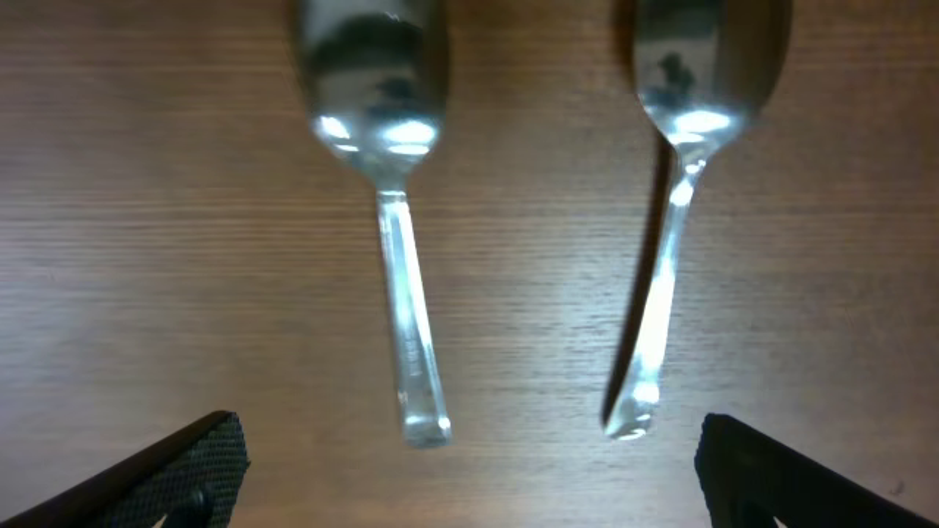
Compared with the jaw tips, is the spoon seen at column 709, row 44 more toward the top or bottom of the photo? top
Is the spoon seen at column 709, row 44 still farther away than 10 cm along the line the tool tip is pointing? no
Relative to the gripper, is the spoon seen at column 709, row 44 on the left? no
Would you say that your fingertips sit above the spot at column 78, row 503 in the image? yes
